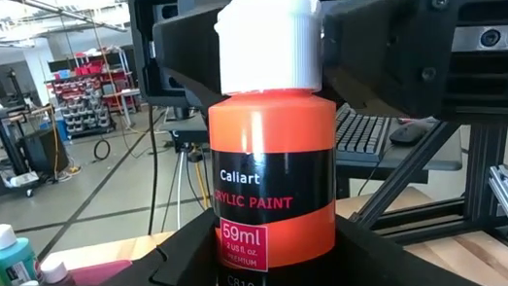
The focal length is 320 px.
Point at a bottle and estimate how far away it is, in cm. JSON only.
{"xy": [270, 124], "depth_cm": 7.4}
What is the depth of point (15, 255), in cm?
38.5
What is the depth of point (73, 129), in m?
5.407
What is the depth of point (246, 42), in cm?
7.5
